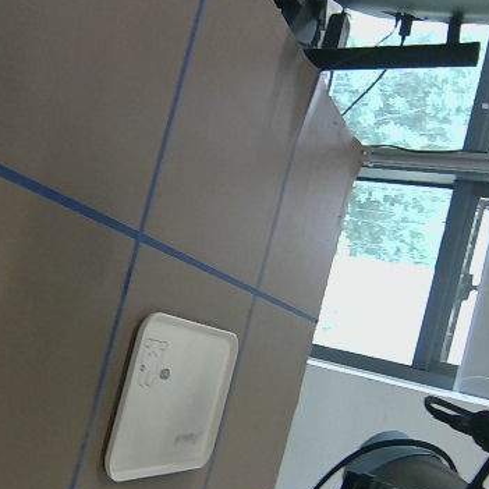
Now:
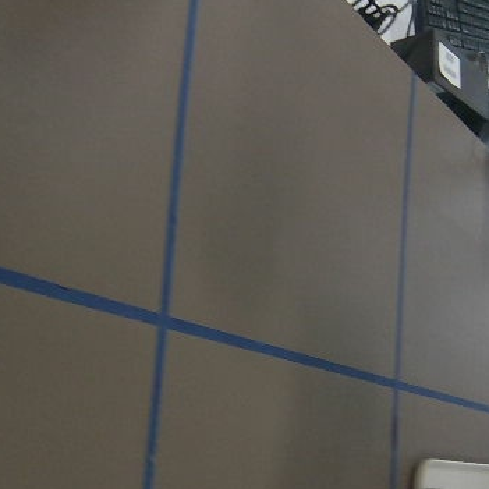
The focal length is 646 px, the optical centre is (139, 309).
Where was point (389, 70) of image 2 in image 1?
out of view
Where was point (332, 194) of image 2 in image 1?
[99, 16]
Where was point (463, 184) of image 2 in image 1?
[256, 56]
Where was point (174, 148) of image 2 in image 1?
out of view
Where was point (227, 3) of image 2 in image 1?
out of view
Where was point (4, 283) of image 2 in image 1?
out of view
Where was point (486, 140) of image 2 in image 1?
[297, 28]
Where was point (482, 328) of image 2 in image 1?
[244, 205]
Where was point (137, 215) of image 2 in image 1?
out of view
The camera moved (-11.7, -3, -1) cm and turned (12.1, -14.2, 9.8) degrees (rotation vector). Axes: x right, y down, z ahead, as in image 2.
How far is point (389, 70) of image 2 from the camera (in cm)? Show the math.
Same point in image 1: out of view, so can't triangulate
Depth ≈ 77.1 cm
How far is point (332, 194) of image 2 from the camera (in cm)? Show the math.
Same point in image 1: (99, 16)
Lens distortion: small
Without the rotation = (99, 16) rotated by (-12.1, 14.2, -9.8) degrees = (222, 164)
Parallax in x = 222 - 332 = -110 px
Pixels from centre = 222 - 139 = 83 px
Depth = (focal length × move right - pixels from centre × move ahead) / parallax = (646 × (-11.7) - 83 × (-1)) / (-110) = (-7558.2 - (-83)) / (-110) = -7475.2 / (-110) = 68.0 cm
